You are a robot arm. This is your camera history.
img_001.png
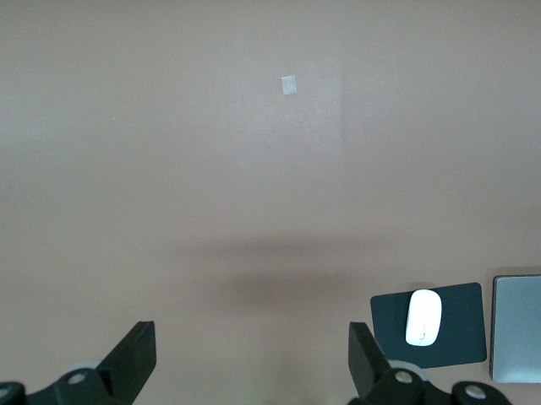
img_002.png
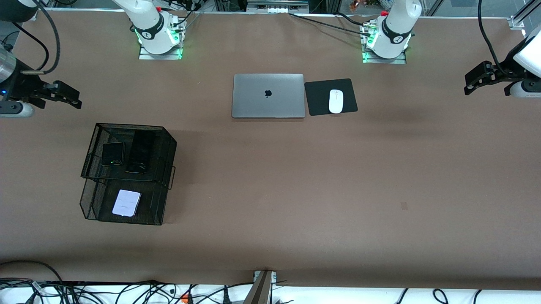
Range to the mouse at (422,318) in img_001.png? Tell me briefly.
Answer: Close to 607 millimeters.
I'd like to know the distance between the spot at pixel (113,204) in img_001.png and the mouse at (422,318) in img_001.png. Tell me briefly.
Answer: Approximately 624 millimeters.
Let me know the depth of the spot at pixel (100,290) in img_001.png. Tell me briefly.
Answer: 653 millimeters, roughly.
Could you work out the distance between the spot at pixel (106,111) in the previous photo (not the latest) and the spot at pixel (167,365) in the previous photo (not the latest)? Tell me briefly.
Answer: Roughly 518 millimeters.
